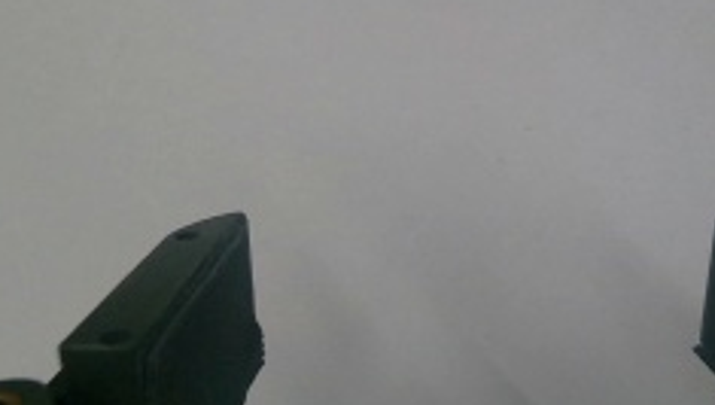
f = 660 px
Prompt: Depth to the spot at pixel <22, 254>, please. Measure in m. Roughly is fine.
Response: 0.17 metres

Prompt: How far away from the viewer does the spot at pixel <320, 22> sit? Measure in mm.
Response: 205 millimetres

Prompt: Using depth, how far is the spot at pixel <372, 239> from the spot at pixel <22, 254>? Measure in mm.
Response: 84 millimetres

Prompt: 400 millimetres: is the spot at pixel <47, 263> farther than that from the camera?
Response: no

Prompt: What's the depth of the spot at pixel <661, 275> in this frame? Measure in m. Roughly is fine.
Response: 0.15 metres

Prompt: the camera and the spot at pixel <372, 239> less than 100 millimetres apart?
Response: no

